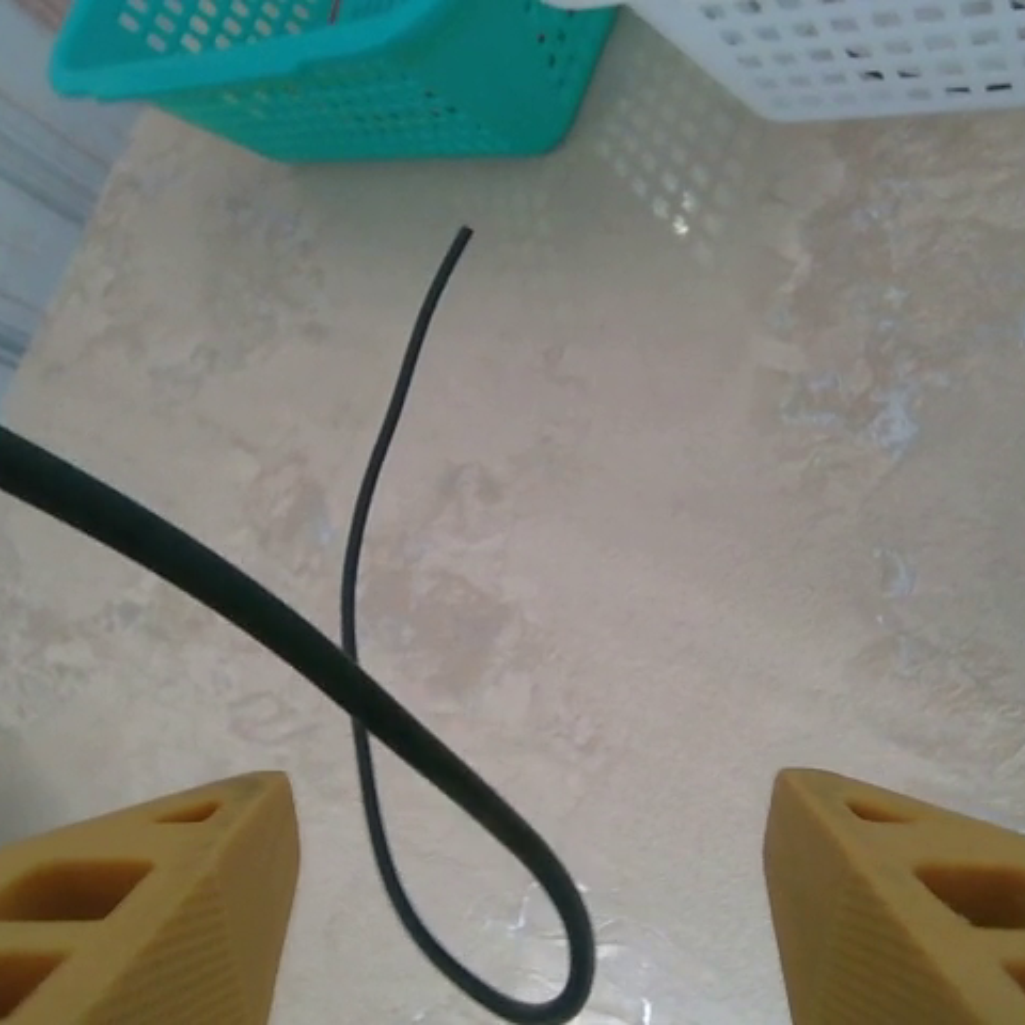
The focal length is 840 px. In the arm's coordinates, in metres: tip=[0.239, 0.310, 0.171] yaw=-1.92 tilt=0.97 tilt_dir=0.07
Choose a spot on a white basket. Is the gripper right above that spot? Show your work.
White basket: at (799, 58)
Going straight down, the gripper lands at: (844, 835)
Gap right in the image ≈ 0.027 m, ignoring height (the point only appears left of the landing spot because of the viewpoint)
Gap up in the image ≈ 0.204 m
Image right, in the arm's axes = (cos(yaw), sin(yaw)) = (cos(-1.92), sin(-1.92)) = (-0.342, -0.940)
Image up, in the arm's axes = (-sin(yaw), cos(yaw)) = (0.940, -0.342)
Move = gap right * image right + gap up * image up = 0.027 * (-0.342, -0.940) + 0.204 * (0.940, -0.342) = (0.183, -0.095) m
Target = tip + move = (0.239, 0.310) + (0.183, -0.095) = (0.422, 0.215) m
Distance to move = sqrt(0.183^2 + (-0.095)^2) = 0.206 m
Lined up (within 0.02 m)? 0.206 >= 0.02, so no
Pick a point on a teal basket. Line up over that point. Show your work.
Teal basket: at (221, 75)
Going straight down, the gripper lands at: (844, 835)
Gap right in the image ≈ -0.155 m
Gap up in the image ≈ 0.249 m
Image right, in the arm's axes = (cos(yaw), sin(yaw)) = (cos(-1.92), sin(-1.92)) = (-0.342, -0.940)
Image up, in the arm's axes = (-sin(yaw), cos(yaw)) = (0.940, -0.342)
Move = gap right * image right + gap up * image up = -0.155 * (-0.342, -0.940) + 0.249 * (0.940, -0.342) = (0.287, 0.061) m
Target = tip + move = (0.239, 0.310) + (0.287, 0.061) = (0.526, 0.371) m
Distance to move = sqrt(0.287^2 + 0.061^2) = 0.293 m
Lined up before moving (within 0.02 m)? 0.293 >= 0.02, so no
